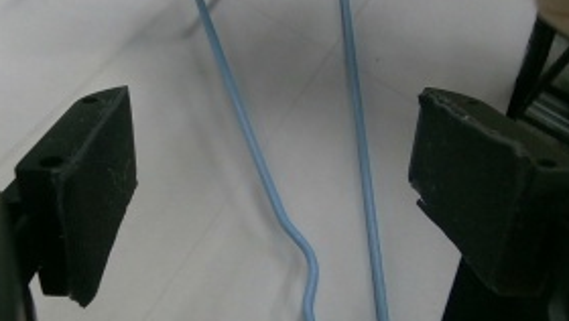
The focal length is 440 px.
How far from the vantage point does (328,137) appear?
230mm

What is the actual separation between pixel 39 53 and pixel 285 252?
0.508ft

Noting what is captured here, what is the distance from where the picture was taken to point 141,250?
0.178m

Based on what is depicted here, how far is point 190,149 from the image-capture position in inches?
8.11

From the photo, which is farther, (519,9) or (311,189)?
(519,9)

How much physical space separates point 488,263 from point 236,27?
199mm

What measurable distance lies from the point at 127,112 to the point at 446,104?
0.075m

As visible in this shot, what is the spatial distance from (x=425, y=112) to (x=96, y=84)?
163mm

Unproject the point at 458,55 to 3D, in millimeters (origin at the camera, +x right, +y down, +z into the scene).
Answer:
(109, -66, 287)

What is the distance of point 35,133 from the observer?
189mm

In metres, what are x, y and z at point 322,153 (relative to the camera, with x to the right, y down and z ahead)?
(0.018, -0.004, 0.225)

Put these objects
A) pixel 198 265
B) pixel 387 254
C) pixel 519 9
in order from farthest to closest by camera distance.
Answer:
pixel 519 9 → pixel 387 254 → pixel 198 265

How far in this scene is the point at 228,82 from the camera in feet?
0.754

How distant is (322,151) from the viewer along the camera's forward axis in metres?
0.225

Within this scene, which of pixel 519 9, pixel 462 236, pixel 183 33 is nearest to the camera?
pixel 462 236

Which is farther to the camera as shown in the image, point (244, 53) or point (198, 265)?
point (244, 53)

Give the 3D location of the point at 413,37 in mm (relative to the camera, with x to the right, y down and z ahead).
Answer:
(81, -78, 285)

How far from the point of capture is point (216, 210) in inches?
7.68

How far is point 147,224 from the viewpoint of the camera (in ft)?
0.602

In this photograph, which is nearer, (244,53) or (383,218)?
(383,218)

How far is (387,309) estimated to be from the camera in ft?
0.635

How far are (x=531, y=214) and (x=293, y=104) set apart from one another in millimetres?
162

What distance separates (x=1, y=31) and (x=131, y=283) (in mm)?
146
